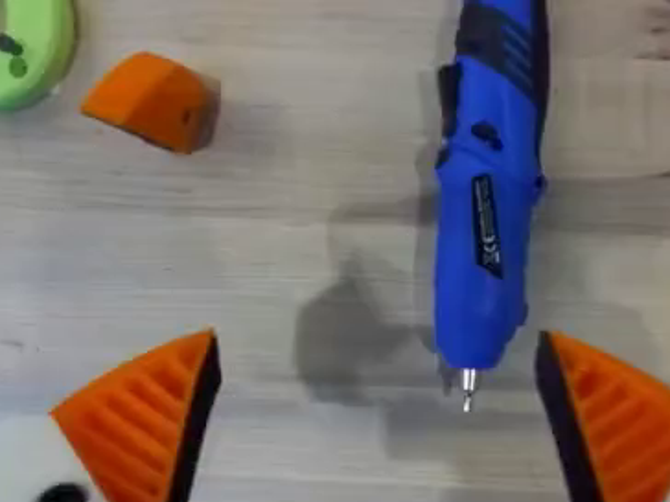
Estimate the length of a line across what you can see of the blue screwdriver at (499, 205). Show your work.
Real size ~ 4.6 cm
Edges: (440, 204), (533, 206)
Size in pixels = sqrt((533 - 440)**2 + (206 - 204)**2) = 93 px
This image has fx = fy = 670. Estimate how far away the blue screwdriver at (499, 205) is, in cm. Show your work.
Distance = focal length * real size / size in pixels = 670 * 4.6 / 93 = 33.1 cm
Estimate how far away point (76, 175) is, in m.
0.37
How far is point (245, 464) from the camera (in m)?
0.38
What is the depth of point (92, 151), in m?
0.36
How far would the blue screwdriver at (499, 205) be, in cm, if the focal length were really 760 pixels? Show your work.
Distance = focal length * real size / size in pixels = 760 * 4.6 / 93 = 37.6 cm
